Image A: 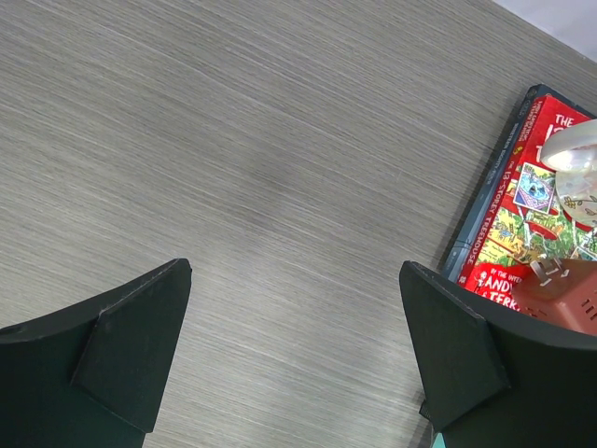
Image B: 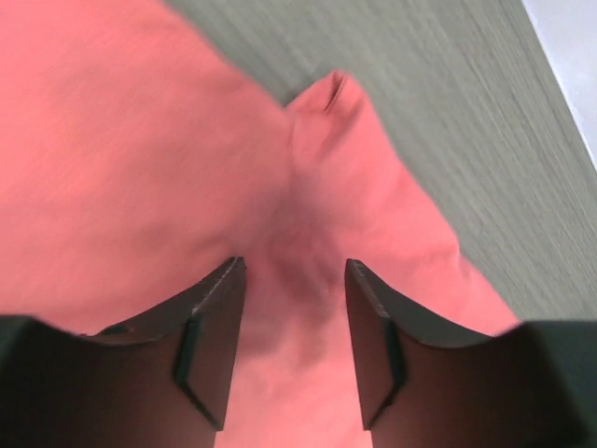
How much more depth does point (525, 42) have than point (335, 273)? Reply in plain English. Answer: 0.045 meters farther.
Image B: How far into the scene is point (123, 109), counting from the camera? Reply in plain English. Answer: It's 0.130 meters away.
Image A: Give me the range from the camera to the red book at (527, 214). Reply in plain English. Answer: The camera is 0.329 meters from the red book at (527, 214).
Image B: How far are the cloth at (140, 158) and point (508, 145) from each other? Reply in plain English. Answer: It's about 0.211 meters.
